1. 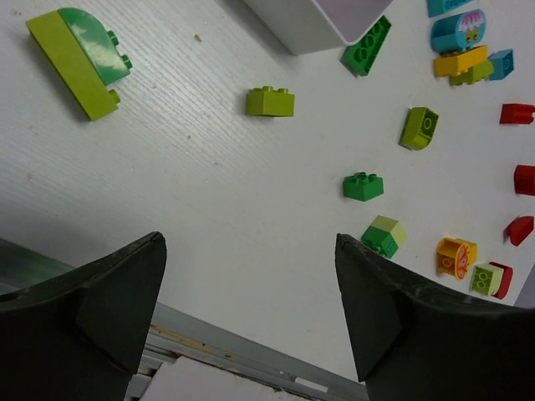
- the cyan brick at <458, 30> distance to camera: 38.1 centimetres
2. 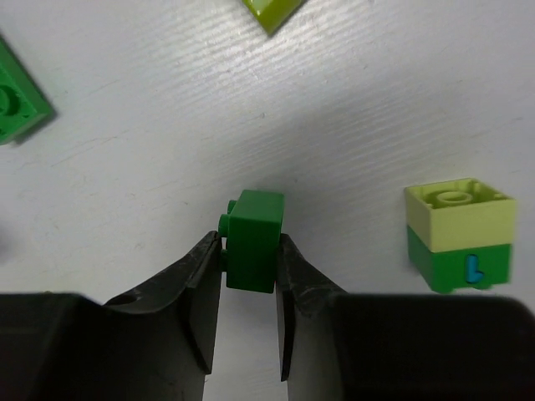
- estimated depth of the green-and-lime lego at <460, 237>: 13.1 centimetres
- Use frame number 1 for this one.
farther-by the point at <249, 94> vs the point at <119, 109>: 4.4 centimetres
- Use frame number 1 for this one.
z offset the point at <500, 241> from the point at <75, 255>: 37.0 centimetres
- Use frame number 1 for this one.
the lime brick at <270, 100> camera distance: 27.7 centimetres
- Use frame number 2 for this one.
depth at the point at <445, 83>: 14.1 centimetres
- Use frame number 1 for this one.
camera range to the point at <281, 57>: 30.8 centimetres
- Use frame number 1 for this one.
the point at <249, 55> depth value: 29.2 centimetres
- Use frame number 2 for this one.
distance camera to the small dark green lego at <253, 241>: 12.4 centimetres
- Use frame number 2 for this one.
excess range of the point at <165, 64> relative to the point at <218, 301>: 2.5 centimetres
